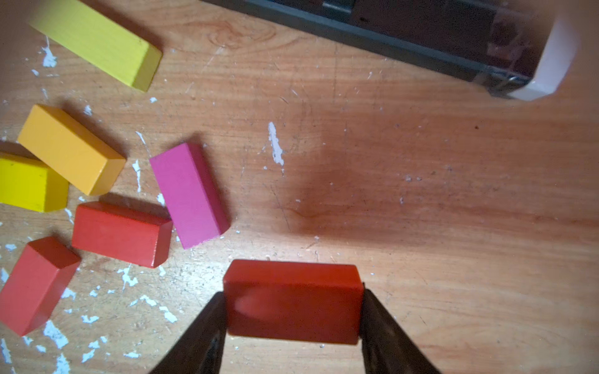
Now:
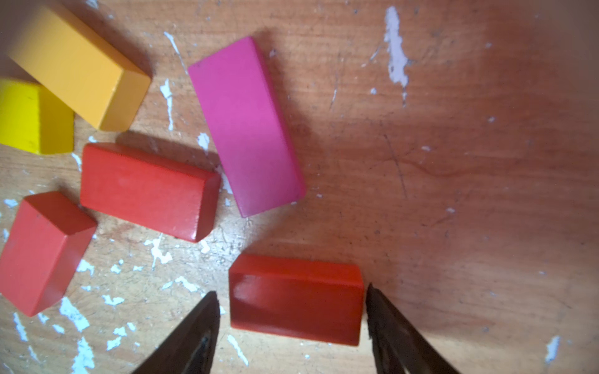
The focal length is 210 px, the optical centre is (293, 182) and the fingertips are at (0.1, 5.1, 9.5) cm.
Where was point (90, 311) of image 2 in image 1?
[70, 330]
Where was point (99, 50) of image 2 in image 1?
[92, 148]
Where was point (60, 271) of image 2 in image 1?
[49, 298]
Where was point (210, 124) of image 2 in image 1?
[163, 192]
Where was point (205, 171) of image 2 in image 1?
[162, 219]
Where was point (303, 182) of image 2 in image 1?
[223, 225]
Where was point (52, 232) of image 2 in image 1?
[47, 267]
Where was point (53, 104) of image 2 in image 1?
[55, 179]
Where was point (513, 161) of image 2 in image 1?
[346, 207]
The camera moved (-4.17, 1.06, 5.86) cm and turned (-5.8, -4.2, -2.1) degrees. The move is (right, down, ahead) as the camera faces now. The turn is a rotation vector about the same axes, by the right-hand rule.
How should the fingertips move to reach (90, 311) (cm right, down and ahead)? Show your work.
In image 1: (70, 330)
Lens distortion: small, but non-square pixels can throw off triangulation
Estimated depth ~ 13.1 cm
Right of the camera ~ -12.7 cm
Down from the camera ~ 7.5 cm
From the fingertips = (right, down, depth) - fingertips = (-12.7, 7.5, 13.1) - (0.1, 5.1, 9.5) = (-12.8, 2.4, 3.6) cm
Between the fingers? no
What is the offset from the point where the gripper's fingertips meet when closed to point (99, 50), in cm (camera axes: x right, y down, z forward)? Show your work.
In image 1: (92, 148)
Lens distortion: small
With the camera's turn undone = (92, 148) rotated by (5.8, 4.2, 2.1) degrees = (117, 122)
Shift in y = 122 - 50 = 72 px
Pixels from centre = 122 - 182 = -60 px
Depth = (focal length * move down - pixels from centre * move ahead) / shift = (210 * 1.06 - (-60) * 5.86) / 72 = (222.6 - (-351.6)) / 72 = 574.2 / 72 = 8.0 cm
Right of the camera ~ -7.4 cm
Down from the camera ~ -4.7 cm
From the fingertips = (right, down, depth) - fingertips = (-7.4, -4.7, 8.0) - (0.1, 5.1, 9.5) = (-7.5, -9.8, -1.5) cm
Between the fingers? no
